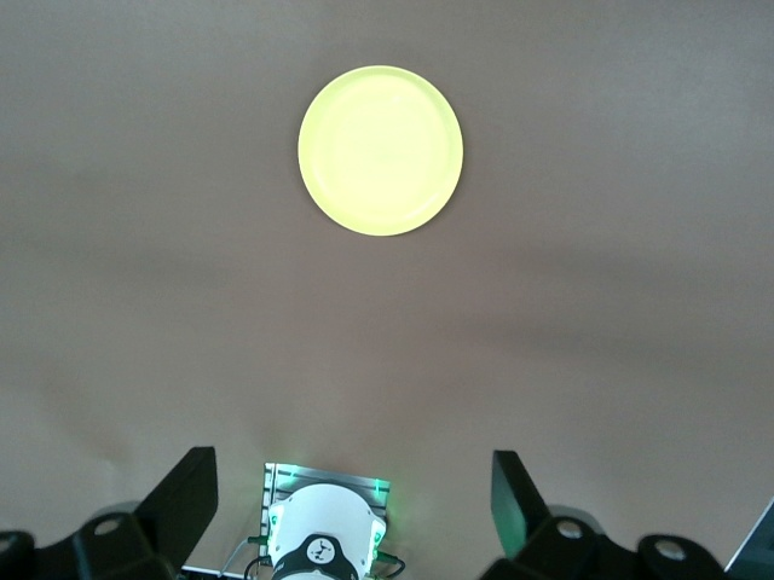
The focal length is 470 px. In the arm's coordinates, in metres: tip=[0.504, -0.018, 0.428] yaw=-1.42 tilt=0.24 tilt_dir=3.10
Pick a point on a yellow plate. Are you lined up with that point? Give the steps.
Yellow plate: at (381, 150)
Going straight down, the gripper lands at: (393, 218)
Error right in the image ≈ -0.012 m
Error up in the image ≈ 0.079 m
Image right, in the arm's axes = (cos(yaw), sin(yaw)) = (cos(-1.42), sin(-1.42)) = (0.150, -0.989)
Image up, in the arm's axes = (-sin(yaw), cos(yaw)) = (0.989, 0.150)
Move = error right · image right + error up · image up = -0.012 · (0.150, -0.989) + 0.079 · (0.989, 0.150) = (0.076, 0.024) m
Goal = tip + move = (0.504, -0.018) + (0.076, 0.024) = (0.580, 0.006) m
Length of the move = √(0.076² + 0.024²) = 0.080 m
Lined up (within 0.02 m)? 0.080 ≥ 0.02, so no
